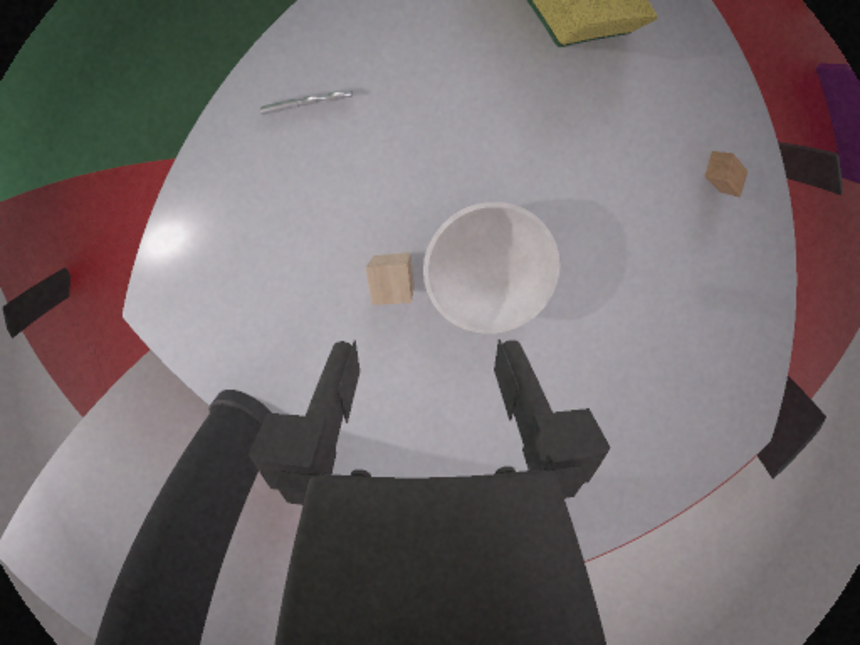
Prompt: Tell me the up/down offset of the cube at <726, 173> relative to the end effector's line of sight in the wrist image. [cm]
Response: 11.1 cm up

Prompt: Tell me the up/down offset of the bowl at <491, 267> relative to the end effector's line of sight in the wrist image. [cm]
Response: 0.9 cm up

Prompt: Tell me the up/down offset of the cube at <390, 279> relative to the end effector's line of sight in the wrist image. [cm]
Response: 0.8 cm up

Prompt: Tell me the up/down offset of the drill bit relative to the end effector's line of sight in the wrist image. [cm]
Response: 12.9 cm up

